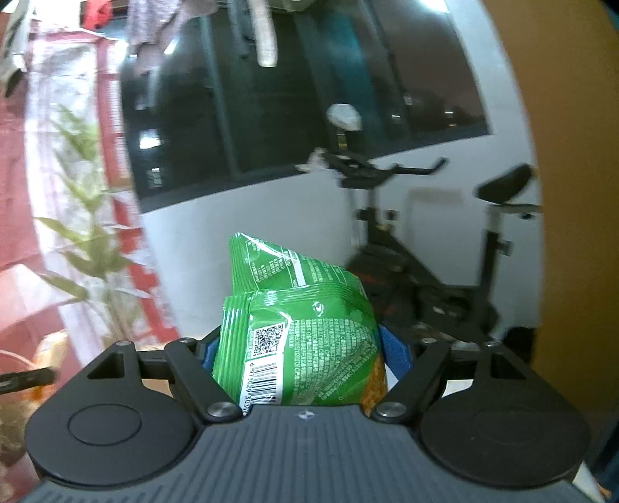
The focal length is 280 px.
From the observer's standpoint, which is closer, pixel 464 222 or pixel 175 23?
pixel 175 23

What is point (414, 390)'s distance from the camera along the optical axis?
6.2cm

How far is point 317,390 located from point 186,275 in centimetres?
119.5

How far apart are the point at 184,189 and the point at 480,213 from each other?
1373mm

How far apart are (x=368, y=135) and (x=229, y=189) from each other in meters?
0.91

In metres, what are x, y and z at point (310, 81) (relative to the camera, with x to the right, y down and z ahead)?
(0.027, -1.159, 1.681)

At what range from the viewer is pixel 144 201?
116.9 centimetres

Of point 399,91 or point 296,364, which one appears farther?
point 399,91

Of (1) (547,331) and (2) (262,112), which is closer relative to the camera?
(1) (547,331)

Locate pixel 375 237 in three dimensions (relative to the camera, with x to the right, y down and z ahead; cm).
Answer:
(31.5, -8.1, 129.5)

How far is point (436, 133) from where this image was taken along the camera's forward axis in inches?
49.09

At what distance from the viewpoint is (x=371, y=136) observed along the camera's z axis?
1618 millimetres

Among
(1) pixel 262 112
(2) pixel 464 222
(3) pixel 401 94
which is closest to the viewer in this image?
(2) pixel 464 222

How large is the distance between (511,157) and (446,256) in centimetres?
58.5

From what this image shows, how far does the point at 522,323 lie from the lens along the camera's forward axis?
1.01m

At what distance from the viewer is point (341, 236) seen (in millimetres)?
1668

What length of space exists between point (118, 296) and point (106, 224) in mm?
211

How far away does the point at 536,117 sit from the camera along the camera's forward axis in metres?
0.39

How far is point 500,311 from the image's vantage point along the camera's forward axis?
3.592 feet

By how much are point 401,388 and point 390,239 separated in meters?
1.23

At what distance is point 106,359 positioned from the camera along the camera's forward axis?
6.9 cm

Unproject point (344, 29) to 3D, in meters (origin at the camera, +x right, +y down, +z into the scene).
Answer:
(0.257, -1.527, 1.500)

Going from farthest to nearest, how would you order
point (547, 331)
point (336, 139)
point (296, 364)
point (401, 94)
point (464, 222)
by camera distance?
point (336, 139) → point (401, 94) → point (464, 222) → point (547, 331) → point (296, 364)
